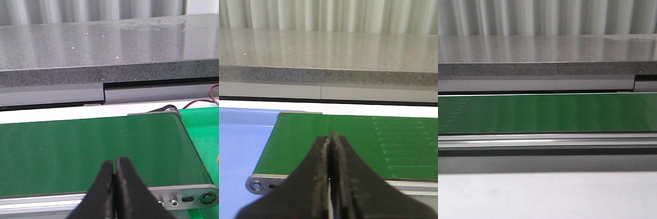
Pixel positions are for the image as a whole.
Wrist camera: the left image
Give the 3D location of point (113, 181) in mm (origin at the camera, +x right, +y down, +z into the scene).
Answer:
(2, 26, 92)

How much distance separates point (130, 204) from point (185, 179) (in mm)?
182

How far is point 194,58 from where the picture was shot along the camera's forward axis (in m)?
0.485

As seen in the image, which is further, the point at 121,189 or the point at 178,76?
the point at 178,76

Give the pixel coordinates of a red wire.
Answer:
[210,92]

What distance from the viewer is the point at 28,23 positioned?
100.1cm

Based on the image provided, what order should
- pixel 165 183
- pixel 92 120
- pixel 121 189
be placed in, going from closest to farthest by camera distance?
pixel 121 189, pixel 165 183, pixel 92 120

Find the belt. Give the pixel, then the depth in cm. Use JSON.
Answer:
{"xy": [67, 151], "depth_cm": 29.9}

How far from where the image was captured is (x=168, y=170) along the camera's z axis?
0.844ft

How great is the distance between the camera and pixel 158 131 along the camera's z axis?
322mm

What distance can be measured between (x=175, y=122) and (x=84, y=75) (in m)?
0.221

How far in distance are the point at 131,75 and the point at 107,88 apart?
5.8 cm

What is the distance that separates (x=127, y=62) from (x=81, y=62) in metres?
0.091

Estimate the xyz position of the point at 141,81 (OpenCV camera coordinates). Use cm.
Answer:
(6.2, -5.5, 50.3)

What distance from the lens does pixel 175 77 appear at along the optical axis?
19.25 inches

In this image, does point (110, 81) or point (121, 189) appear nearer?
point (121, 189)

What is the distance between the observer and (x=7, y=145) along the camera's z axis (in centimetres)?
32.1

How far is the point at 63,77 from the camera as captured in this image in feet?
1.629

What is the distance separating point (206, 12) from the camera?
37.23 inches
